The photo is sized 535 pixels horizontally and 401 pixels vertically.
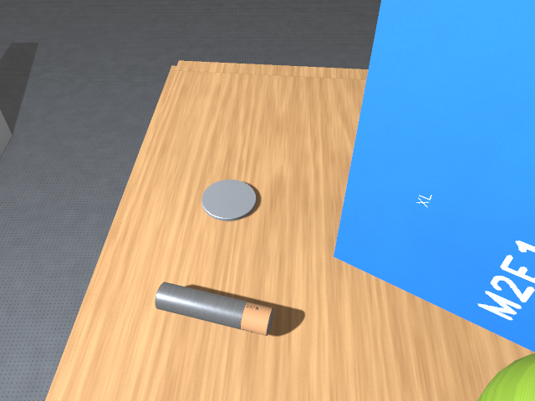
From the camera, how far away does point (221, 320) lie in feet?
0.585

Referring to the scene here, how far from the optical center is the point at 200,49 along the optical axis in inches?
106.72

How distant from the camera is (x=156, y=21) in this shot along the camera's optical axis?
2.935m

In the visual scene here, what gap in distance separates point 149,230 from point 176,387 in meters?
0.073

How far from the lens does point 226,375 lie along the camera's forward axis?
0.171 metres

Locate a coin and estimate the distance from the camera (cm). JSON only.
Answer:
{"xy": [228, 200], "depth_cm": 22.7}

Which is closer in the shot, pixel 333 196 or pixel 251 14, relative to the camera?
pixel 333 196

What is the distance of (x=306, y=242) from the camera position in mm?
213

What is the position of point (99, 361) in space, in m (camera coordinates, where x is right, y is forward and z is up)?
(-0.060, 0.174, -0.058)

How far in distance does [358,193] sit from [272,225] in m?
0.055

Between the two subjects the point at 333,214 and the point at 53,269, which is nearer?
the point at 333,214

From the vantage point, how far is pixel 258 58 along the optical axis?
8.720ft

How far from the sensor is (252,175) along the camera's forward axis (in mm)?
241

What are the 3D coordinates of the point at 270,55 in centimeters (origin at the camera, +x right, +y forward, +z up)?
(1.6, 267.8, 80.1)

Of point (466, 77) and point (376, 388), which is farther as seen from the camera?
point (376, 388)

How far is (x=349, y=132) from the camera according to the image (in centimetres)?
26.6

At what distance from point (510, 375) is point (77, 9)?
3389 mm

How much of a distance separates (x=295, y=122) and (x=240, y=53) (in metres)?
2.546
